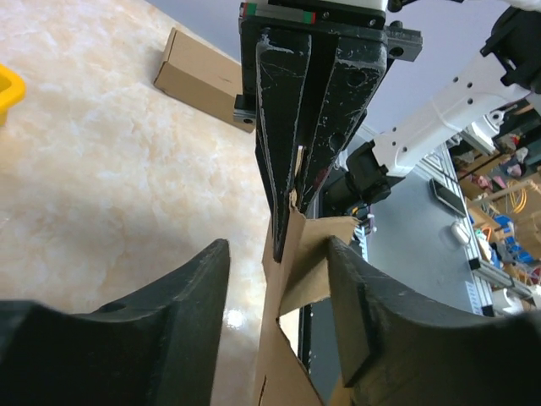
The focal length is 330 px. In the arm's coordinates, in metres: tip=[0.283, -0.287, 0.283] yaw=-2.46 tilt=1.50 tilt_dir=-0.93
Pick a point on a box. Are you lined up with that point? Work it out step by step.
Box: at (198, 76)
Going straight down, the gripper lands at: (276, 246)
Gap right in the picture ≈ -0.018 m
Gap up in the picture ≈ 0.381 m
Picture right, in the arm's axes = (cos(yaw), sin(yaw)) = (cos(-2.46), sin(-2.46)) = (-0.777, -0.630)
Picture up, in the arm's axes = (-sin(yaw), cos(yaw)) = (0.630, -0.777)
Move = gap right · picture right + gap up · picture up = -0.018 · (-0.777, -0.630) + 0.381 · (0.630, -0.777) = (0.254, -0.285) m
New position = tip + move = (0.283, -0.287) + (0.254, -0.285) = (0.537, -0.572) m
Distance to move = √(0.254² + (-0.285)²) = 0.382 m
Lined up (within 0.02 m)? 0.382 ≥ 0.02, so no
